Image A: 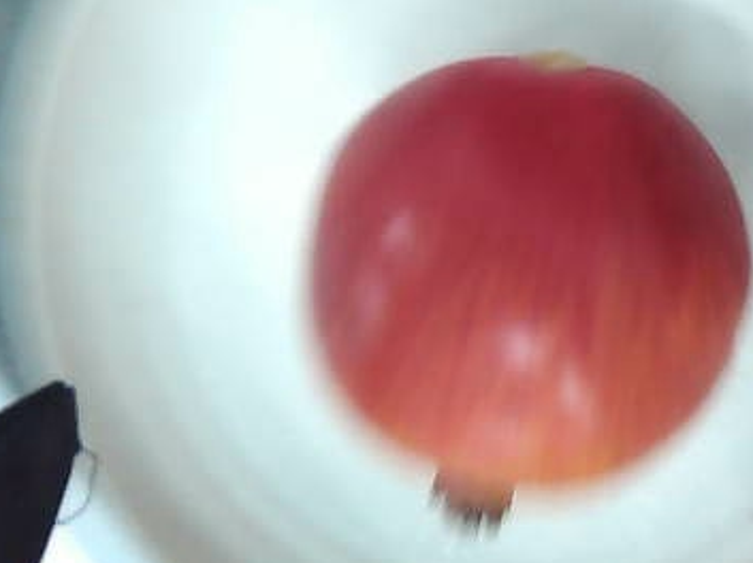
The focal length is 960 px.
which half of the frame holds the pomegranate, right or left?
Right

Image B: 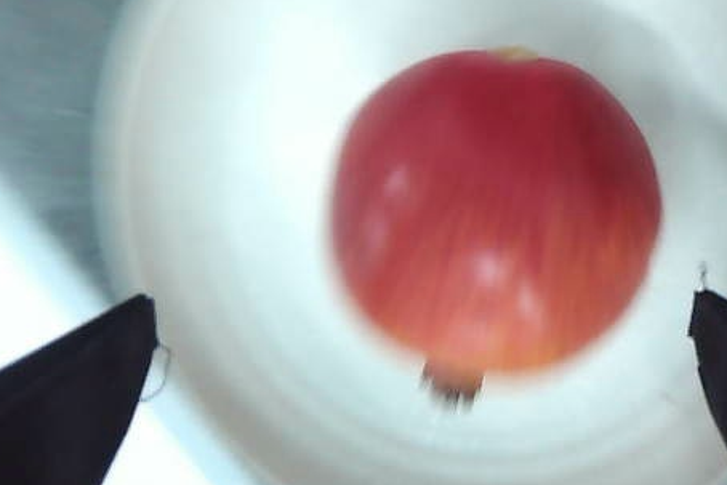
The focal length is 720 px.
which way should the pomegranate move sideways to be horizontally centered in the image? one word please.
Left

